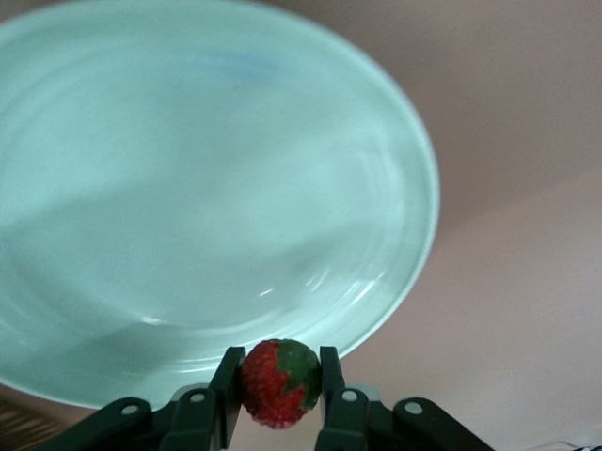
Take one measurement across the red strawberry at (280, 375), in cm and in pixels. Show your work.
True size: about 3.1 cm
Edges: (280, 340), (280, 428)
Size in the image = 428 - 340 = 88 px
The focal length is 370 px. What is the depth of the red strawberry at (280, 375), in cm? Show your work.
Distance = focal length * true size / size in the image = 370 * 3.1 / 88 = 13.0 cm
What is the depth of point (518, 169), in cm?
18.9
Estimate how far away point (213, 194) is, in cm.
14.8
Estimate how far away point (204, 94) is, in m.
0.12
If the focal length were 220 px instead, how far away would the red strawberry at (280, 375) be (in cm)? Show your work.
Distance = focal length * true size / size in the image = 220 * 3.1 / 88 = 7.8 cm
